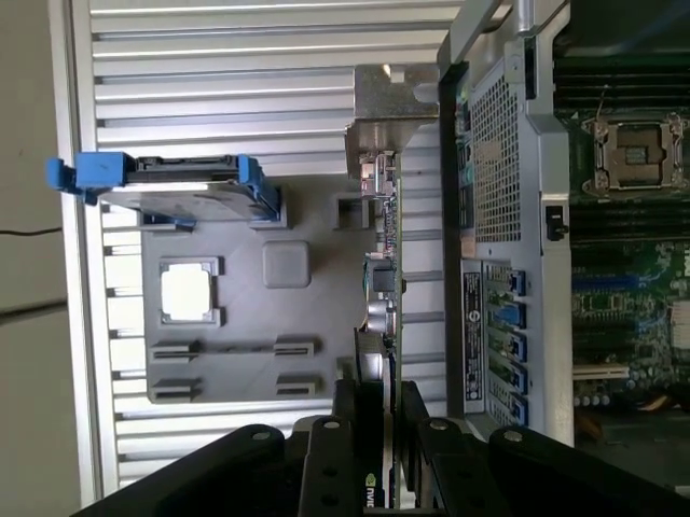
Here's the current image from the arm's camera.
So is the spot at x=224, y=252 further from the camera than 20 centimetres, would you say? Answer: yes
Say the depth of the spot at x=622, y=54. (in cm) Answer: Maybe 38.1 centimetres.
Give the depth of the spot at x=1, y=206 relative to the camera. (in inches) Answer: Depth: 47.4 inches.
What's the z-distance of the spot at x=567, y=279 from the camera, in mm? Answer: The camera is 237 millimetres from the spot at x=567, y=279.
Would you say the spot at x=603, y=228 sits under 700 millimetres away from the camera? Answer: yes
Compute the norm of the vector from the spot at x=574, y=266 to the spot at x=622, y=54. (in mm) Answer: Somewhere around 197 millimetres.
